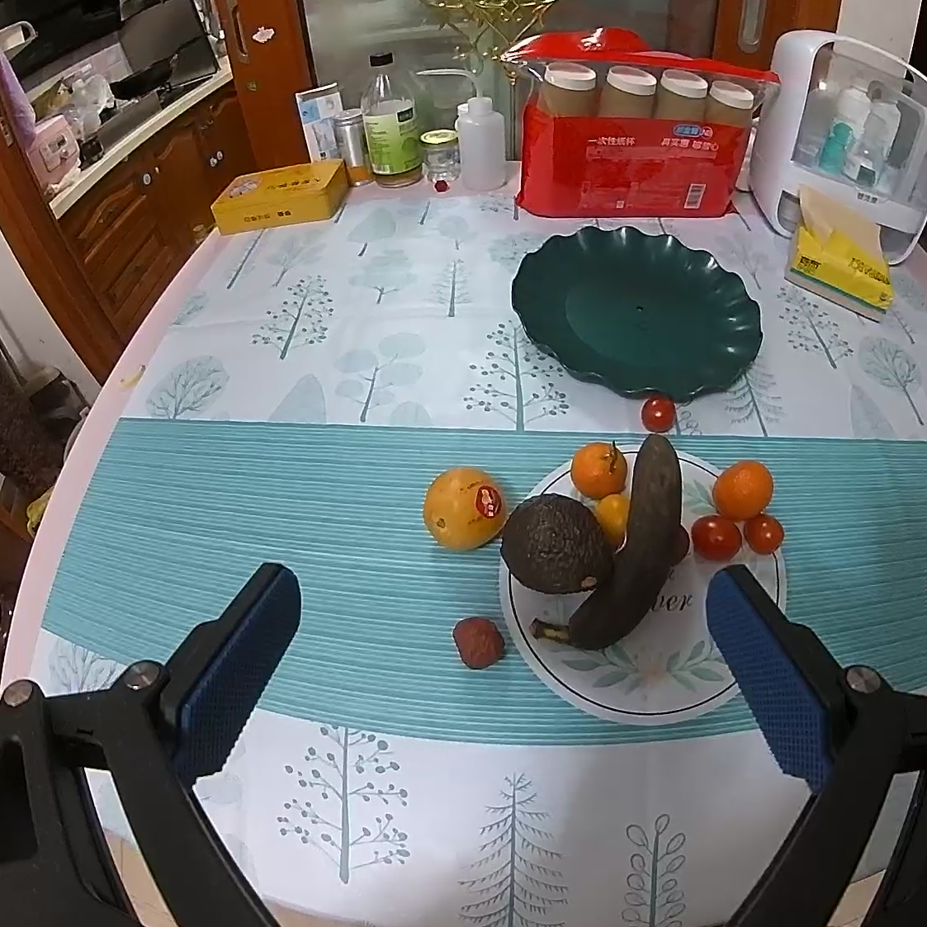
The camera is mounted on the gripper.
If the robot picked up the lychee, would it need to carry it left or right to reach the empty dark green dish at (637, 311)?
=> Right
Against the white plate at (641, 674), is the lychee positioned right or left in this shot?
=> Left
Does the yellow tin at (280, 197) have to shift right or left so it's in the horizontal middle of the photo?
=> Right
In comparison with the white organiser at (860, 134), is the empty dark green dish at (637, 311) positioned left or right in the photo?
=> Left
To reach the yellow tissue pack in this image, which way should the avocado go vertically?
=> Up
would the yellow tin at (280, 197) travel farther from the camera or closer to it on its way to the dark overripe banana?
=> Closer
Is the yellow tissue pack sitting left or right of the empty dark green dish at (637, 311) in the photo?
=> Right
